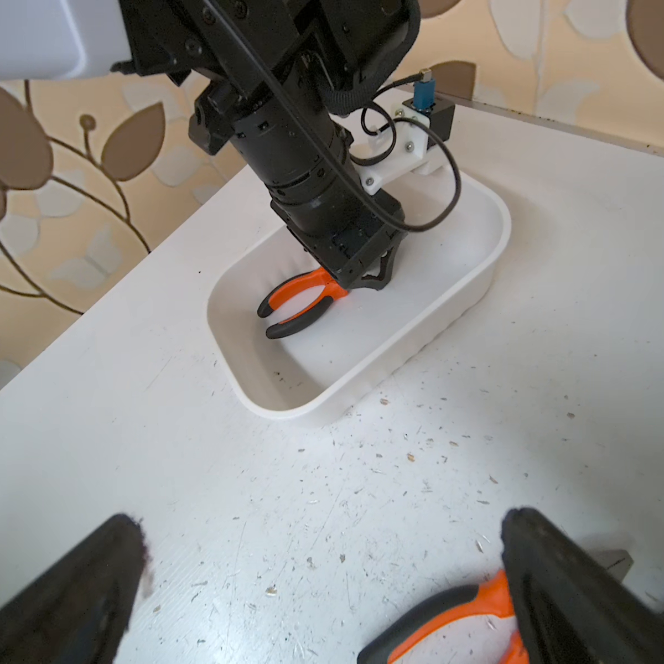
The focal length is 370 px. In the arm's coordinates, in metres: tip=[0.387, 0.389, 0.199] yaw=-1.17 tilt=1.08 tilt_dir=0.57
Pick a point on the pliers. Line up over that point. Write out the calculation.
Pliers: at (276, 302)
Spot straight below the gripper: (402, 570)
Offset right in the picture ≈ -0.096 m
Offset up in the picture ≈ 0.214 m
Picture right, in the arm's axes = (cos(yaw), sin(yaw)) = (cos(-1.17), sin(-1.17)) = (0.390, -0.921)
Picture up, in the arm's axes = (-sin(yaw), cos(yaw)) = (0.921, 0.390)
Move = offset right × picture right + offset up × picture up = -0.096 × (0.390, -0.921) + 0.214 × (0.921, 0.390) = (0.160, 0.172) m
New position = tip + move = (0.387, 0.389) + (0.160, 0.172) = (0.547, 0.561) m
Length of the move = √(0.160² + 0.172²) = 0.235 m
Lined up already (within 0.02 m)? 0.235 ≥ 0.02, so no
